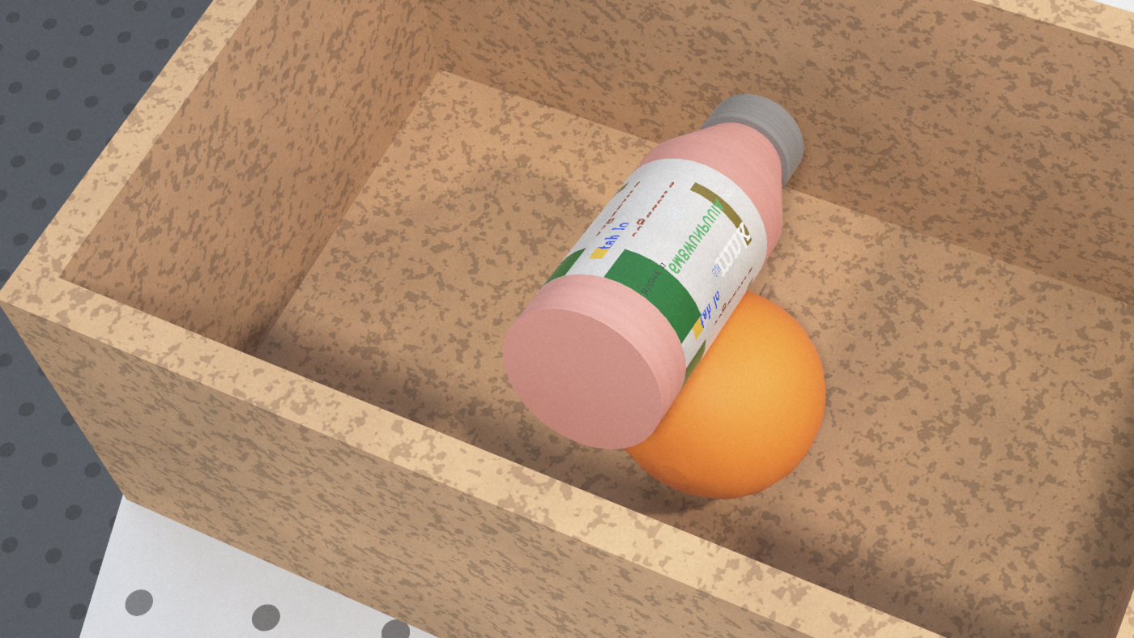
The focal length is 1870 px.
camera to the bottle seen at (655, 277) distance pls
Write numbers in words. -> Forty-seven centimetres
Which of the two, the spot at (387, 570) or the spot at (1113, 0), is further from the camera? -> The spot at (1113, 0)
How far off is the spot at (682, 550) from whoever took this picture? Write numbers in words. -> Forty-three centimetres
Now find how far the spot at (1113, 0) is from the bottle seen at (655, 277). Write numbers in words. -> Twenty-seven centimetres
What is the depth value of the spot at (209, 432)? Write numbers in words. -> Fifty centimetres
